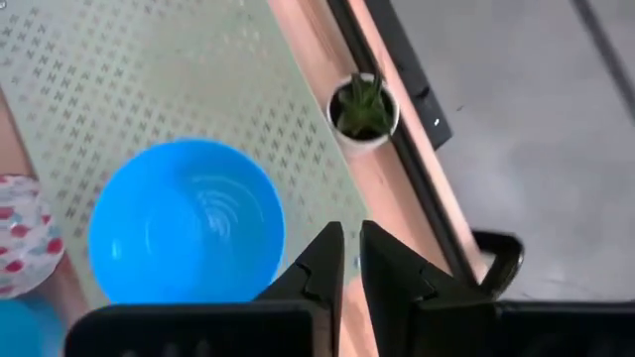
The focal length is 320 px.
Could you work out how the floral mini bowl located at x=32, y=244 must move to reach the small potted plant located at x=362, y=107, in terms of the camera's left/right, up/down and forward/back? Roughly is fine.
Right: 36 centimeters, up: 14 centimeters, back: 3 centimeters.
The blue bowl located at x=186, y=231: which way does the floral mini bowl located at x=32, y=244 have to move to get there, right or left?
Right.
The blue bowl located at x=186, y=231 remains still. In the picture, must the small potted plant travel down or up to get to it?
Down.
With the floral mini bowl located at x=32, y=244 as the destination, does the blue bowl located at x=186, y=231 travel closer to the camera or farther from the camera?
Farther.
